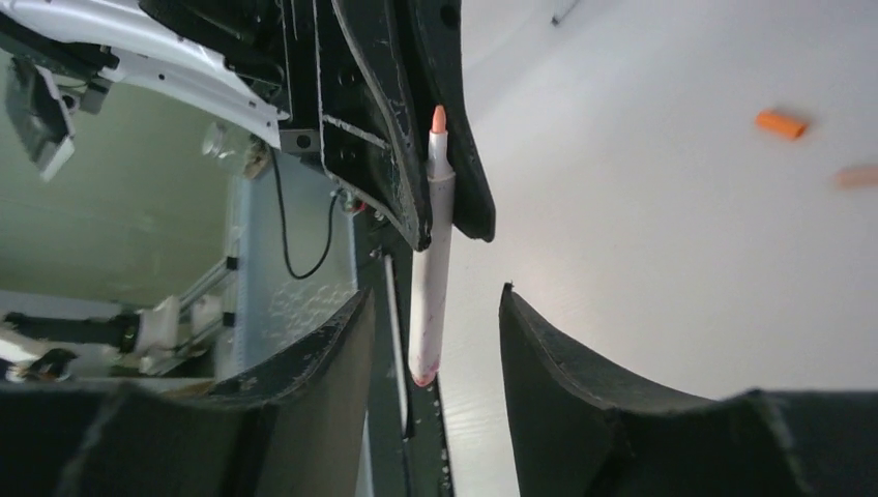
How much more must the gripper move forward for its fingers to be level with the white pen?
1.1 centimeters

How far left/right must the TCP travel to sit in line with the white pen?
left: 0.2 centimeters

